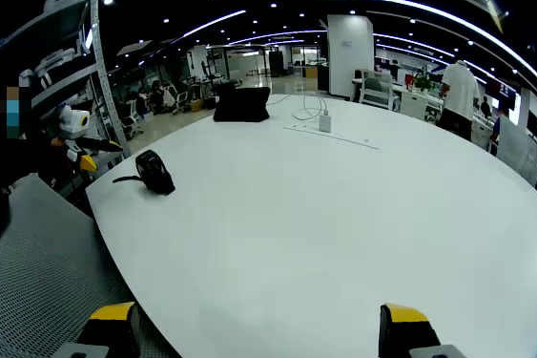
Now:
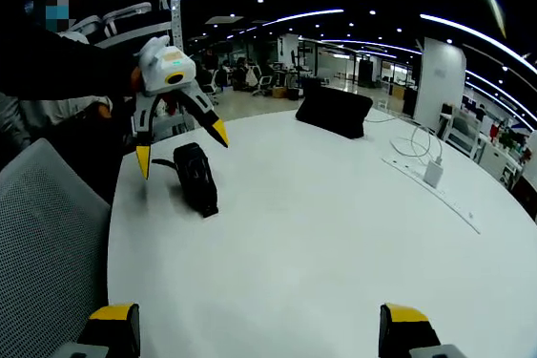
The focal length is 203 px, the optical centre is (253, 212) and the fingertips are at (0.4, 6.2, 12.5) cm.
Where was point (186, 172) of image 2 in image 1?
[148, 167]
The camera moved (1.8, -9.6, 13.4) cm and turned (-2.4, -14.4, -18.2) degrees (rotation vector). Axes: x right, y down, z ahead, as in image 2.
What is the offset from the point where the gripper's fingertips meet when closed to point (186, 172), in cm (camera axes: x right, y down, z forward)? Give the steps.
Match in image 1: (148, 167)
Lens distortion: too large to triangulate
Depth by eye ≈ 26.3 cm
Right of the camera ≈ -9.2 cm
Down from the camera ≈ -5.5 cm
From the fingertips = (right, down, depth) − fingertips = (-9.2, -5.5, 26.3) − (0.4, 6.2, 12.5) = (-9.6, -11.7, 13.8) cm
Between the fingers? no
